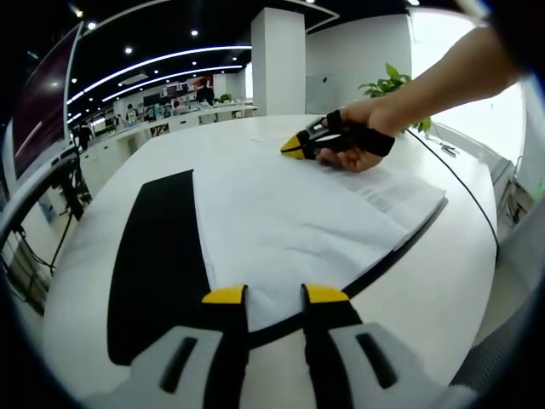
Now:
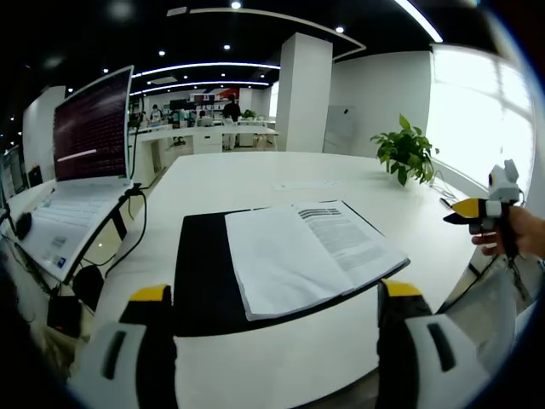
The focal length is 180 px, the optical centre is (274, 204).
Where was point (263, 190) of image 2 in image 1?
[243, 143]
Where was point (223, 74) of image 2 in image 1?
[194, 62]
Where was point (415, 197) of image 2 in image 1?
[416, 143]
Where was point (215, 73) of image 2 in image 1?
[185, 63]
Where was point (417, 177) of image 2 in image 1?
[415, 126]
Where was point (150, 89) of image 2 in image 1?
[122, 90]
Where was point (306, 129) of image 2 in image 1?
[286, 101]
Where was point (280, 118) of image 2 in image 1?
[257, 95]
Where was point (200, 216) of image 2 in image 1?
[162, 179]
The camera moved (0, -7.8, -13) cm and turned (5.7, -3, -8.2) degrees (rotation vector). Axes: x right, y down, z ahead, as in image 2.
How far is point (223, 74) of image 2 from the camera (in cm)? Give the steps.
Match in image 1: (194, 62)
Lens distortion: too large to triangulate
Depth by eye ~ 514.3 cm
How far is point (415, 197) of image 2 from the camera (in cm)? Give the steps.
Match in image 1: (416, 143)
Lens distortion: too large to triangulate
Depth by eye ~ 70.4 cm
